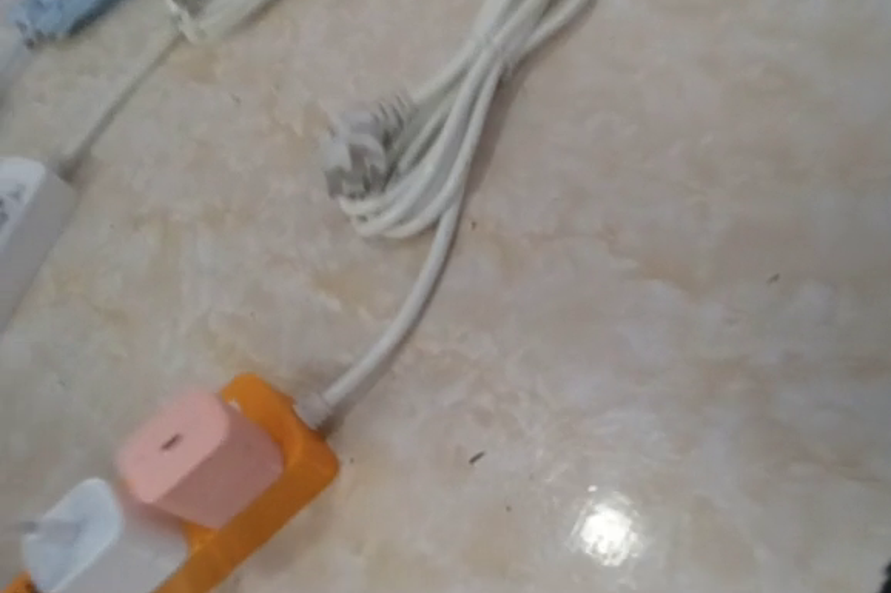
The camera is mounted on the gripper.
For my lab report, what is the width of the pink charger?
Roughly 43 mm.
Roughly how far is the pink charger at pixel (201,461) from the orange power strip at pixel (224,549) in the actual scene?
Roughly 62 mm.
